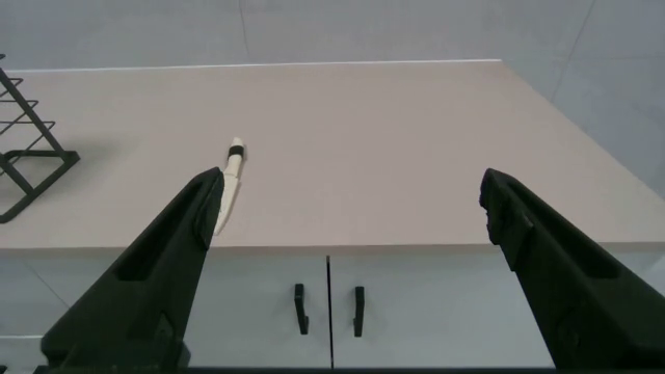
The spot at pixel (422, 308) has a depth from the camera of 459 mm.
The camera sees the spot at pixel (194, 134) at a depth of 517 mm.
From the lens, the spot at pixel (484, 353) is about 542 mm away.
